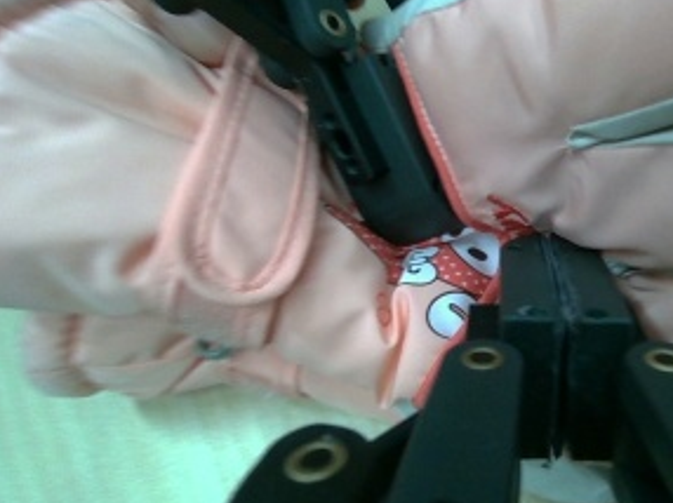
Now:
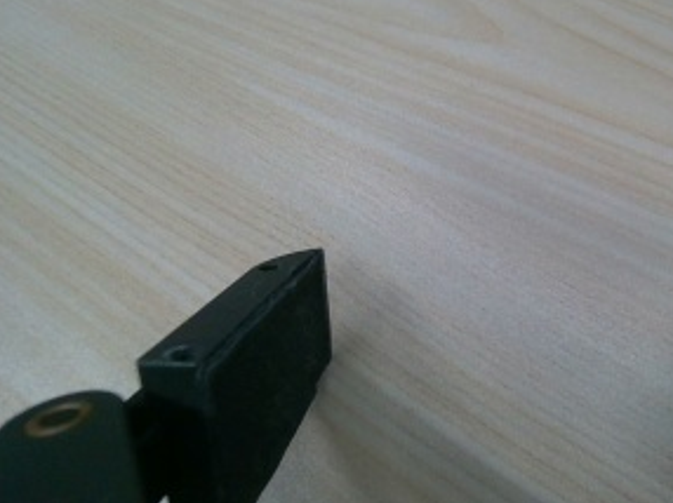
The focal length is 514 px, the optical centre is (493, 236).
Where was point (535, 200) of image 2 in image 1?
out of view
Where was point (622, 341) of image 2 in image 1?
out of view
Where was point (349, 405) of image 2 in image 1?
out of view
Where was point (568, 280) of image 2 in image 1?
out of view
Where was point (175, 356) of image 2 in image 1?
on the gripper
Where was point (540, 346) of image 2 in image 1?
out of view
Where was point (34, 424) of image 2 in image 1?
on the gripper
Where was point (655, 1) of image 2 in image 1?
out of view
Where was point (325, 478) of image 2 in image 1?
out of view
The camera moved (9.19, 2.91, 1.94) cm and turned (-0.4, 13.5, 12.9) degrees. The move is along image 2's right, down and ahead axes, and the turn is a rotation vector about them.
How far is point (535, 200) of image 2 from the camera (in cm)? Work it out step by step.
In image 1: out of view, so can't triangulate
Estimated depth ≈ 11.9 cm
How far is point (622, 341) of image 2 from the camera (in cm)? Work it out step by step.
In image 1: out of view, so can't triangulate
Estimated depth ≈ 10.4 cm
